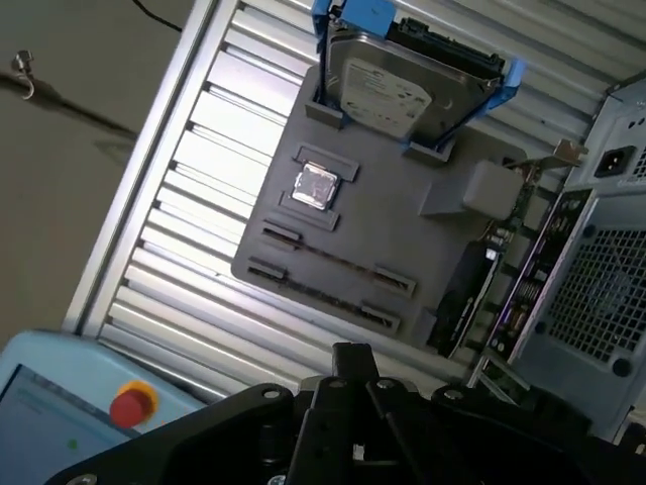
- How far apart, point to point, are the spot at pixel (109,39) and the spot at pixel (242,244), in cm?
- 110.1 centimetres
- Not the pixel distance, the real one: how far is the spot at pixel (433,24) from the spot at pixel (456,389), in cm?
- 35.3 centimetres
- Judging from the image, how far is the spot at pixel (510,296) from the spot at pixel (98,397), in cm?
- 38.0 centimetres
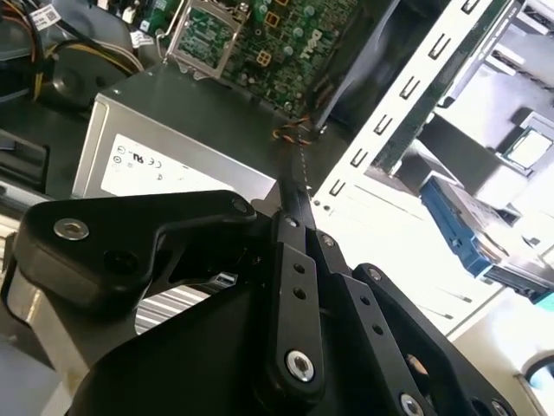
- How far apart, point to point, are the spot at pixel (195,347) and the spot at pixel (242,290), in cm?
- 2.3 centimetres
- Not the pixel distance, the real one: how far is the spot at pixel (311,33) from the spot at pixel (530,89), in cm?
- 22.3 centimetres
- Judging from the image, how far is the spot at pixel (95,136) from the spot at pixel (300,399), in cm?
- 20.1 centimetres
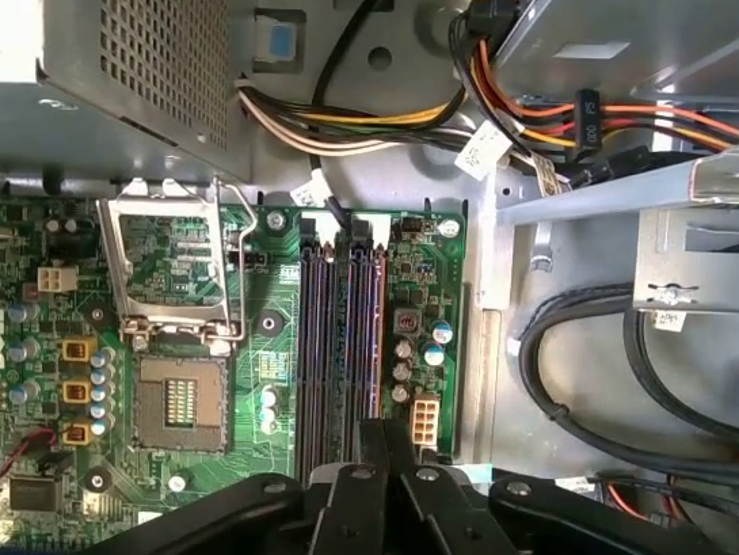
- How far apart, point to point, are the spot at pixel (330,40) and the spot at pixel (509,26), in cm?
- 9.1 centimetres
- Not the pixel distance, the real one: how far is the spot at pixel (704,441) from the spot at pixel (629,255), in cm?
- 9.3 centimetres
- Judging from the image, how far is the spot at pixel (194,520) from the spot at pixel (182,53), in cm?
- 11.6 centimetres
